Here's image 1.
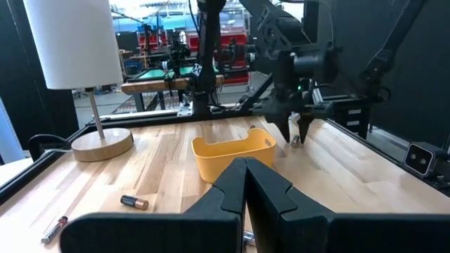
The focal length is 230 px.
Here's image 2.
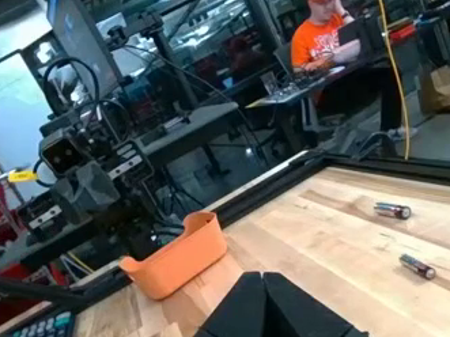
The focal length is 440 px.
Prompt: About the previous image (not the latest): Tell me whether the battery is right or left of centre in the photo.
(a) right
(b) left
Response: (b) left

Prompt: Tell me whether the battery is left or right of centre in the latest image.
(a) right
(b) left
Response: (a) right

